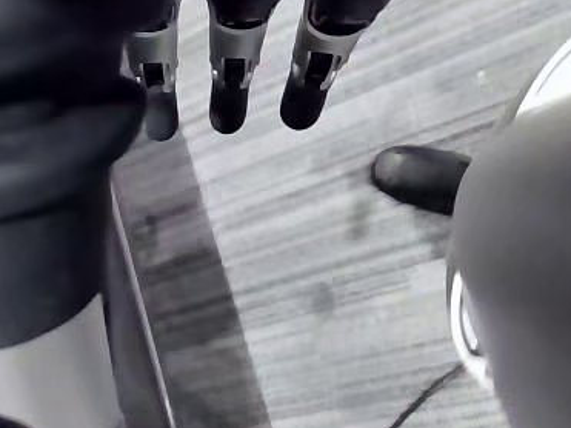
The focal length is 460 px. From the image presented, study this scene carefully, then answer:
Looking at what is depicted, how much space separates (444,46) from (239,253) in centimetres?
34.5

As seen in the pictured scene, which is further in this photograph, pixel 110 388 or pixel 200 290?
pixel 200 290

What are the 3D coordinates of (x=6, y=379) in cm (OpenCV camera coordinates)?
(-3.6, 2.2, 5.7)

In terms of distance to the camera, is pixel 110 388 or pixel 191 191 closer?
pixel 110 388

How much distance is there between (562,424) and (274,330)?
0.471 metres

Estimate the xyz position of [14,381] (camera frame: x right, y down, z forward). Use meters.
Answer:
(-0.035, 0.022, 0.058)

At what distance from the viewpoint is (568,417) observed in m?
0.140

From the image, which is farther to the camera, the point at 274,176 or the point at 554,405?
the point at 274,176

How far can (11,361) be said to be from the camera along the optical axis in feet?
0.187

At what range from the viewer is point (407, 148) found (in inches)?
21.85

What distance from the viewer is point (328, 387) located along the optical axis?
581 millimetres

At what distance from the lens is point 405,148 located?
555 millimetres

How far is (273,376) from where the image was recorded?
595 millimetres

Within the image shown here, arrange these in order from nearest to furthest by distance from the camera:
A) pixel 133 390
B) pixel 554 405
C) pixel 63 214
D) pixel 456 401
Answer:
1. pixel 63 214
2. pixel 554 405
3. pixel 133 390
4. pixel 456 401

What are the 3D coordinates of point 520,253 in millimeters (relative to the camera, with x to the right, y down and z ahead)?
(71, 12, 158)

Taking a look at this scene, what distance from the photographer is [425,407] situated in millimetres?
560

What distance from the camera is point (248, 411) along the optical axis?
60.0 centimetres

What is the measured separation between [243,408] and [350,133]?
1.203 ft

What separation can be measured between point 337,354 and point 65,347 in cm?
54.6

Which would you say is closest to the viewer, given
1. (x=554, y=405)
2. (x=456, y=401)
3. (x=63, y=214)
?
(x=63, y=214)

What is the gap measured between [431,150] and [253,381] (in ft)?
1.144

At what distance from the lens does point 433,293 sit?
560mm

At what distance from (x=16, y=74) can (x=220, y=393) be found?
61.8 cm
